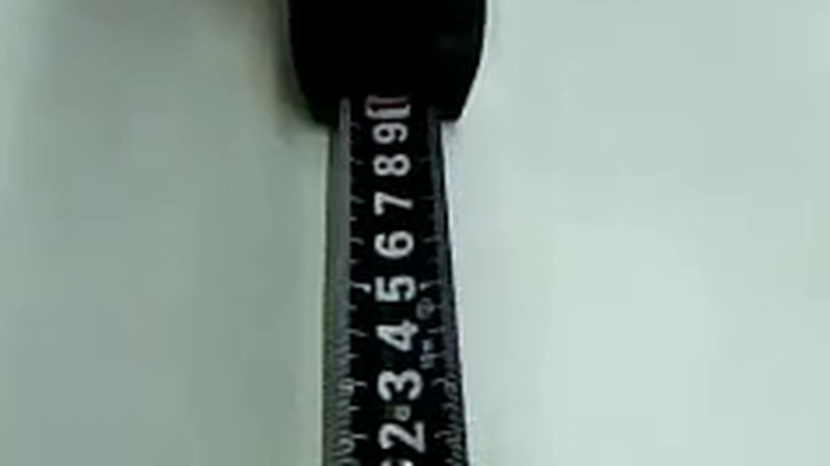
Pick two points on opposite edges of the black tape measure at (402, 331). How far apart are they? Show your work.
Real span ≈ 2.3 cm
Endpoints: (330, 331), (457, 331)
Apparent span = 457 - 330 = 127 px
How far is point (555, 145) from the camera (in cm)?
17.9
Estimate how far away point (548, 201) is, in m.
0.17
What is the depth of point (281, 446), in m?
0.13
